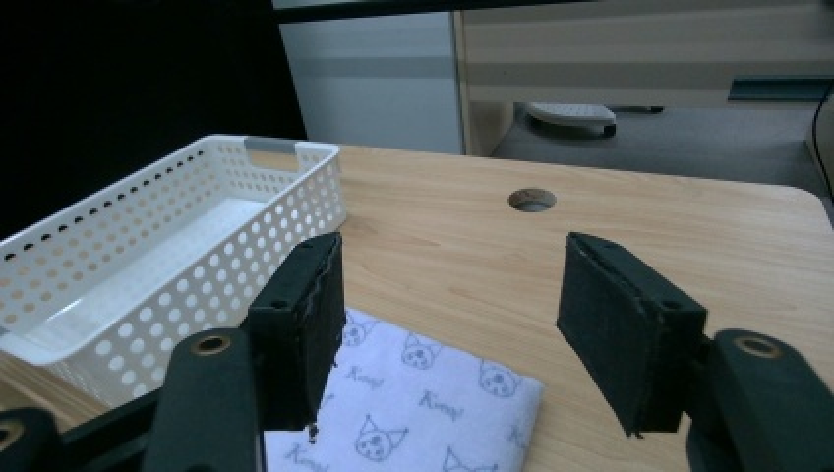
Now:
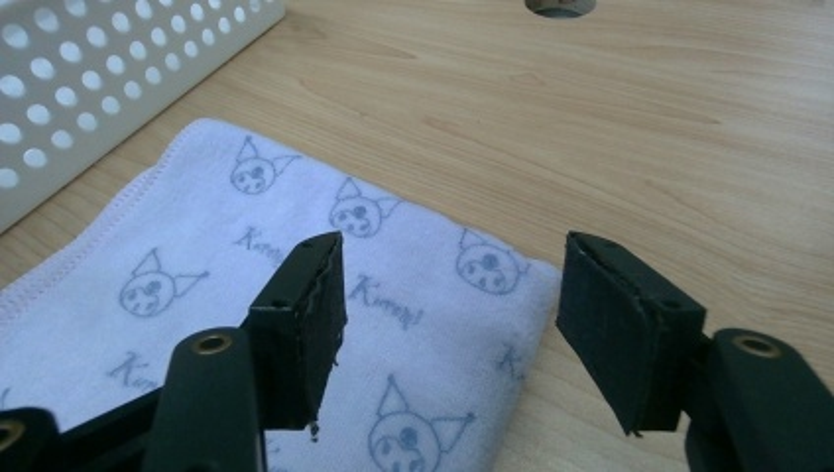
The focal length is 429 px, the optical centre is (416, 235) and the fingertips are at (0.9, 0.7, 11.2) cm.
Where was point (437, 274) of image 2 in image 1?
[469, 387]
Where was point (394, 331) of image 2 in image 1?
[447, 422]
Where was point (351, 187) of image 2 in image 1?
[413, 339]
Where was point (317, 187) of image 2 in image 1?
[392, 340]
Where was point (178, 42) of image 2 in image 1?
[273, 244]
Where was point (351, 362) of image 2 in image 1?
[425, 441]
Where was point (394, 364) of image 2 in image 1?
[450, 440]
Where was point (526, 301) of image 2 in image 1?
[521, 401]
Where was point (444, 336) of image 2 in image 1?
[476, 422]
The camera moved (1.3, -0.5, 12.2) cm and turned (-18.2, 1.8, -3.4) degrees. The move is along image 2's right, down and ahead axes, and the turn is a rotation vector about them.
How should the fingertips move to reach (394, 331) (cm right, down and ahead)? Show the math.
Same point in image 1: (447, 422)
Lens distortion: small
With the camera's turn undone = (447, 422) rotated by (18.2, -1.8, 3.4) degrees = (425, 276)
Parallax in y = 276 - 331 = -55 px
Pixels from centre = 276 - 235 = 41 px
Depth = (focal length * move down - pixels from centre * move ahead) / parallax = (429 * (-0.5) - 41 * 12.2) / (-55) = (-214.5 - 500.2) / (-55) = -714.7 / (-55) = 13.0 cm
Right of the camera = (x - centre x) * depth / focal length = (394 - 416) * 13.0 / 429 = -0.7 cm
Down from the camera = (y - centre y) * depth / focal length = (331 - 235) * 13.0 / 429 = 2.9 cm
Offset = (right, down, depth) - fingertips = (-0.7, 2.9, 13.0) - (0.9, 0.7, 11.2) = (-1.6, 2.2, 1.8) cm
Between the fingers? no
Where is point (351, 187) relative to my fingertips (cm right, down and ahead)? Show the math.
Same point in image 1: (413, 339)
Lens distortion: small
With the camera's turn undone = (413, 339) rotated by (18.2, -1.8, 3.4) degrees = (398, 200)
Parallax in x = 398 - 351 = 47 px
Pixels from centre = 398 - 416 = -18 px
Depth = (focal length * move right - pixels from centre * move ahead) / parallax = (429 * 1.3 - (-18) * 12.2) / 47 = (557.7 - (-219.6)) / 47 = 777.3 / 47 = 16.5 cm
Right of the camera = (x - centre x) * depth / focal length = (351 - 416) * 16.5 / 429 = -2.5 cm
Down from the camera = (y - centre y) * depth / focal length = (187 - 235) * 16.5 / 429 = -1.8 cm
Offset = (right, down, depth) - fingertips = (-2.5, -1.8, 16.5) - (0.9, 0.7, 11.2) = (-3.4, -2.5, 5.3) cm
Between the fingers? no
